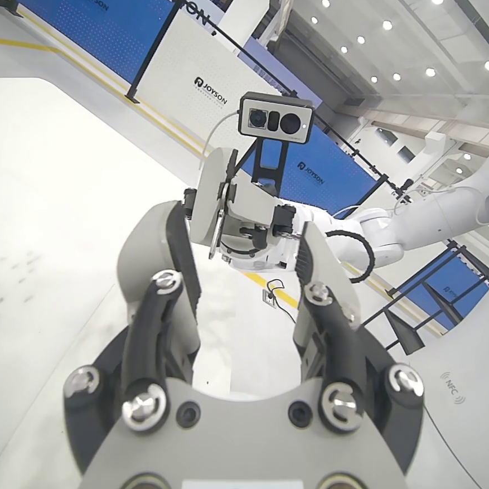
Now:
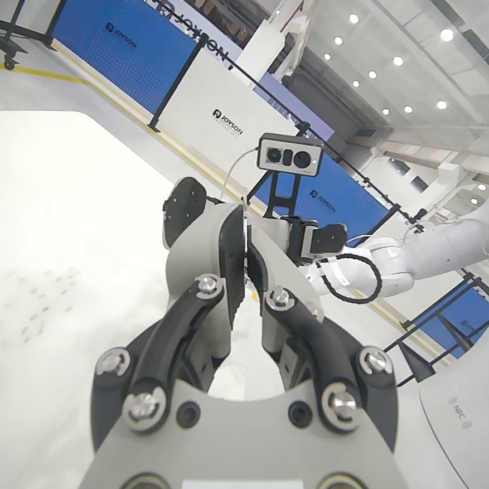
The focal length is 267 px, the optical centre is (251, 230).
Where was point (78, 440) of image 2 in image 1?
[44, 442]
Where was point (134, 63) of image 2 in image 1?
[106, 27]
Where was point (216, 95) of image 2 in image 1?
[197, 62]
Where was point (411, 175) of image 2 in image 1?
[398, 145]
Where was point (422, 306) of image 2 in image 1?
[407, 274]
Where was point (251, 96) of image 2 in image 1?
[235, 63]
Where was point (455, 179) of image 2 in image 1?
[441, 149]
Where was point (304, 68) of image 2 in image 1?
[290, 33]
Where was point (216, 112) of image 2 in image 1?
[197, 80]
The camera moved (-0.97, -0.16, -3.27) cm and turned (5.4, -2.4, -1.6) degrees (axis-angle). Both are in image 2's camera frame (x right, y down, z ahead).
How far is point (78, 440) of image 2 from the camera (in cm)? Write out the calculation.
Same point in image 1: (44, 442)
Lens distortion: too large to triangulate
Depth by eye ≈ 21.2 cm
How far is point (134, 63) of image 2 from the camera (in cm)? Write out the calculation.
Same point in image 1: (106, 27)
Lens distortion: too large to triangulate
Depth by eye ≈ 292.5 cm
